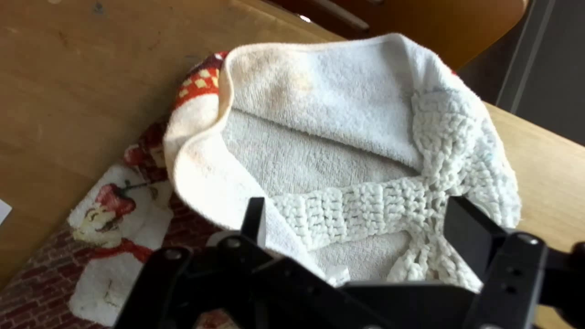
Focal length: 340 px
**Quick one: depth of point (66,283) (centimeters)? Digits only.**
25.2

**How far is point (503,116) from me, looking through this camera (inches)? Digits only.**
11.9

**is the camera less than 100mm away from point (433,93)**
nope

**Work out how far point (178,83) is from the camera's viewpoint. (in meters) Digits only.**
0.270

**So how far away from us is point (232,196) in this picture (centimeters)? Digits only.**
23.7

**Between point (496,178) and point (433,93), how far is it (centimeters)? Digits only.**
8.4

